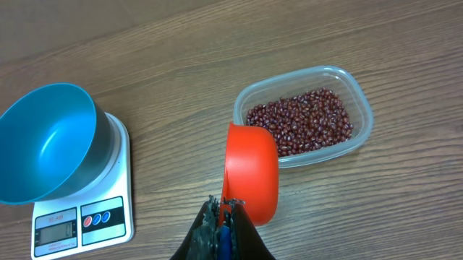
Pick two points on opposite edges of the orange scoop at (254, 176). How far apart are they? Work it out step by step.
Physical span ≈ 2.9 cm
Endpoints: (224, 173), (278, 179)
Span in the image = √((278 − 224)² + (179 − 173)²) = 54 px
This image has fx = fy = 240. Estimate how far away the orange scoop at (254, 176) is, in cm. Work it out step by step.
Depth = focal length × physical span / span in the image = 240 × 2.9 / 54 = 12.9 cm
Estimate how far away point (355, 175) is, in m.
0.314
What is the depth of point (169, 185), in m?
0.355
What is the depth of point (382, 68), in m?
0.369
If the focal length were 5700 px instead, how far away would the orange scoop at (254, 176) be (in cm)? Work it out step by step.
Depth = focal length × physical span / span in the image = 5700 × 2.9 / 54 = 306.1 cm
